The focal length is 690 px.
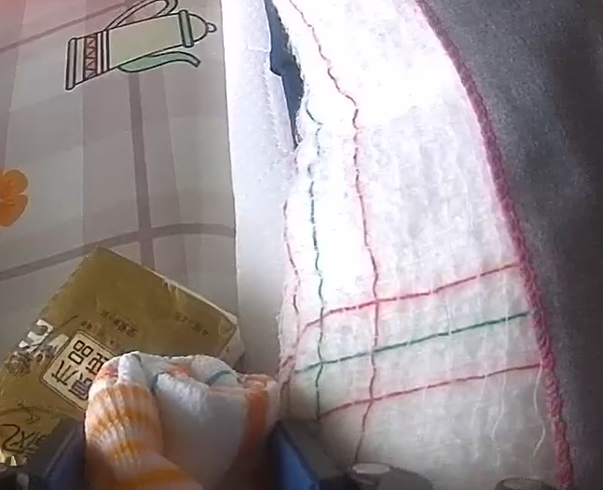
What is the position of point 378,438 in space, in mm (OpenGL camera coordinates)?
(18, -42, -150)

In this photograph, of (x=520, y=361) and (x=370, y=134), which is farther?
(x=370, y=134)

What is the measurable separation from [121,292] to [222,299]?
4.2cm

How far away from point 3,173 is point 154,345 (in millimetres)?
145

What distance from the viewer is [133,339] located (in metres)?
0.20

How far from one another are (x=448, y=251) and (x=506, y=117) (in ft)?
0.12

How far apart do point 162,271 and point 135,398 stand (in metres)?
0.13

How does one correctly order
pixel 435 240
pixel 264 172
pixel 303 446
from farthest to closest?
pixel 264 172, pixel 435 240, pixel 303 446

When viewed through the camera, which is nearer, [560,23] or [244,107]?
[560,23]

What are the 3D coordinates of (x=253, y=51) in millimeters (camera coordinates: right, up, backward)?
(-18, 79, -276)

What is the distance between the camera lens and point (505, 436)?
14.0 centimetres

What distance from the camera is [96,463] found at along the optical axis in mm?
112

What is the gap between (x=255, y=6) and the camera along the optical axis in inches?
11.21

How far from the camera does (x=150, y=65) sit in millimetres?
311

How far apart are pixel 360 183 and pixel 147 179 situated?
12.0cm

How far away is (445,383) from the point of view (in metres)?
0.15

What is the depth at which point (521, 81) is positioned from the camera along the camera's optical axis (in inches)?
6.71

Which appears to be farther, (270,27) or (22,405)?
(270,27)

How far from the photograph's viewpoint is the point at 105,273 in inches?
8.24

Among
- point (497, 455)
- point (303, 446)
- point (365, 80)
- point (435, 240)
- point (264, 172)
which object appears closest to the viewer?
point (303, 446)

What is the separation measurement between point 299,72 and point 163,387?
0.15 m

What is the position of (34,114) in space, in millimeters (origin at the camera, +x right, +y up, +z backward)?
(-124, 63, -308)

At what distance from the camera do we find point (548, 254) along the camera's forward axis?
5.99 inches
